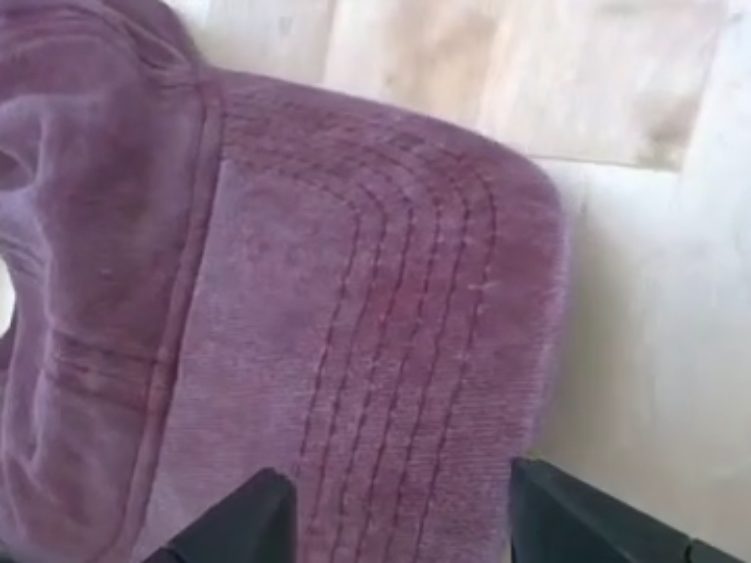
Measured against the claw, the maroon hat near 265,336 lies left.
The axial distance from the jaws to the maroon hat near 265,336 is 4.2 cm.
